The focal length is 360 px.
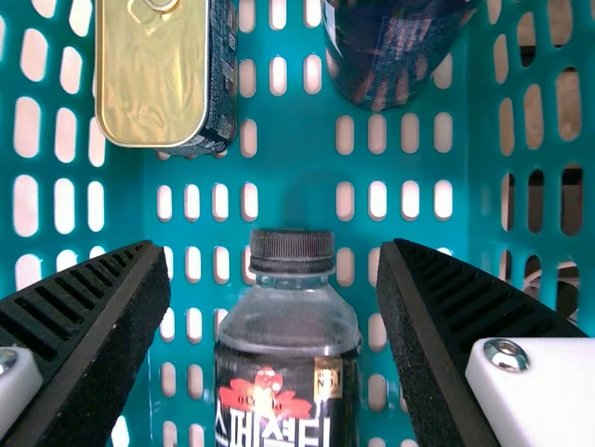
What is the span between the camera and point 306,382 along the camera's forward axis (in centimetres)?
14.4

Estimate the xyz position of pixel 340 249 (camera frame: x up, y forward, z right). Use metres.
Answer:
(-0.018, 0.211, 0.025)

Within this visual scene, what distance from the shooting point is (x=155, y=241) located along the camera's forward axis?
22.3 cm

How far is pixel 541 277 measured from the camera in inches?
5.57

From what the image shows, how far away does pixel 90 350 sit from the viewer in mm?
74

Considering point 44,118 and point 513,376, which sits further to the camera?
point 44,118

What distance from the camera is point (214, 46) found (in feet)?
0.56

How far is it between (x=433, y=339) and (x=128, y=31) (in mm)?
184

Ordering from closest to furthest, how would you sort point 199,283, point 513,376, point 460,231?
point 513,376
point 460,231
point 199,283

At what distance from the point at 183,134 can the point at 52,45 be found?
7.5cm

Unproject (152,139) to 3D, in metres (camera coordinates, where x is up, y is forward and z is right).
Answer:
(0.037, 0.169, -0.068)

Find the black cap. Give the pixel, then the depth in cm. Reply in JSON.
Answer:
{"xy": [293, 252], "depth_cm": 15.7}

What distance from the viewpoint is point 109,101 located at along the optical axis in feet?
0.56

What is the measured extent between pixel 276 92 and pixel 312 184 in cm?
5.8

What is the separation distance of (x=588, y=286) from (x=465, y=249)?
0.08 meters

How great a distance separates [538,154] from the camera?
0.14 metres

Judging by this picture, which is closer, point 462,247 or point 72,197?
point 72,197

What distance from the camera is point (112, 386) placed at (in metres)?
0.08
